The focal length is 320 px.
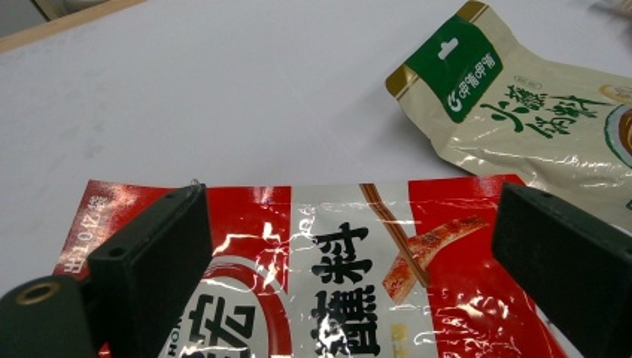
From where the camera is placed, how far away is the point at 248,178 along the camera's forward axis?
188 mm

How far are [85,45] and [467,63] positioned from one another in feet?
1.050

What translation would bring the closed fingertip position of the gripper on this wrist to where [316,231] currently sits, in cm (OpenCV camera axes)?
(-0.9, 1.7, 4.0)

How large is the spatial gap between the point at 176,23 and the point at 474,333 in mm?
331

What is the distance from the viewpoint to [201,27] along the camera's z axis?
0.957 ft

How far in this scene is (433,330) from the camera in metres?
0.118

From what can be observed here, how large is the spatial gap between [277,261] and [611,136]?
17.6 cm

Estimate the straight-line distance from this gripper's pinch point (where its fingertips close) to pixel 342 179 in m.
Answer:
0.069

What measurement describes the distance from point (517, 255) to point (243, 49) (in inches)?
9.75

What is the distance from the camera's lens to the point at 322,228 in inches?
6.06

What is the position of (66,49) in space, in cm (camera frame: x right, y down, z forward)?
(-22.5, -11.6, 28.8)

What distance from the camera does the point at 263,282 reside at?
0.469 feet

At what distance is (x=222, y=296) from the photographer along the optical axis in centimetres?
14.1

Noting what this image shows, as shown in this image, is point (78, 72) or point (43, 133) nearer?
point (43, 133)

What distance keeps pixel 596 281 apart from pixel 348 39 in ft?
0.787

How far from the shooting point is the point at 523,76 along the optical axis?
8.40 inches

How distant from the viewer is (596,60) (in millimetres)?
221

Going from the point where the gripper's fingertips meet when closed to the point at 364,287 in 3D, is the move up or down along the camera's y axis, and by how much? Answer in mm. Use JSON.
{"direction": "down", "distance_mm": 37}

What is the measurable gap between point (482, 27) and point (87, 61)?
31.4 cm

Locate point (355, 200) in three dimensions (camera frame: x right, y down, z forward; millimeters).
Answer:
(19, 10, 159)

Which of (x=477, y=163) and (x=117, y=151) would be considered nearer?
(x=477, y=163)

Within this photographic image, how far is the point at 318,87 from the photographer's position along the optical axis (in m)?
0.230

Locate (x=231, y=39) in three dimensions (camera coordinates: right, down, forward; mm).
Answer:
(-72, -119, 276)

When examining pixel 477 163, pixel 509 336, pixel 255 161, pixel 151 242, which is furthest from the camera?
pixel 255 161

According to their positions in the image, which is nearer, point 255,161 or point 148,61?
point 255,161

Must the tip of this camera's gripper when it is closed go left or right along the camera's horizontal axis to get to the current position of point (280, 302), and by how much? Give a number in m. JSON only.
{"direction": "left", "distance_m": 0.025}

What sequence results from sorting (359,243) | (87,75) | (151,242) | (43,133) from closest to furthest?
(151,242), (359,243), (43,133), (87,75)
